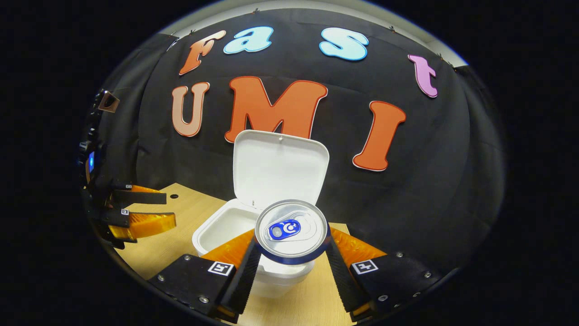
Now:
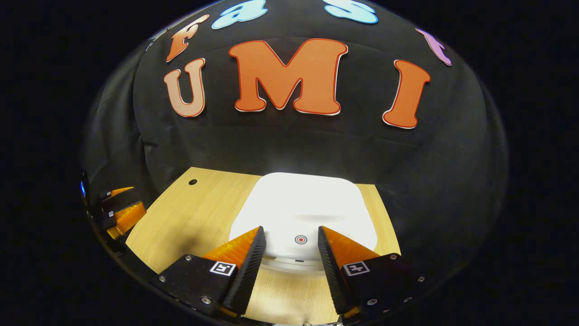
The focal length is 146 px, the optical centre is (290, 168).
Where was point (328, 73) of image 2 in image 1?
[306, 117]
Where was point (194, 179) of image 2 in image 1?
[176, 194]
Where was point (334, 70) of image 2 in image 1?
[312, 113]
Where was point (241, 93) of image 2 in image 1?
[231, 125]
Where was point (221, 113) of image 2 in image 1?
[212, 139]
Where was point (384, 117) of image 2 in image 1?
[354, 160]
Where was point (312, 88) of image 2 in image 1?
[291, 129]
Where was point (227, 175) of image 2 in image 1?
[206, 197]
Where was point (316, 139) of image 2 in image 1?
hidden
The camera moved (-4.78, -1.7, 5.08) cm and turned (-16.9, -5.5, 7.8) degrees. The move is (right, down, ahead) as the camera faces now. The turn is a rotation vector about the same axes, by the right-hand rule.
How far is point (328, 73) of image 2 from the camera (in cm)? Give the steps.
Match in image 1: (306, 117)
Lens distortion: too large to triangulate
Estimated depth: about 31.9 cm
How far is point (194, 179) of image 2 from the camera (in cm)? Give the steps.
Match in image 1: (176, 194)
Lens distortion: too large to triangulate
Estimated depth: about 71.1 cm
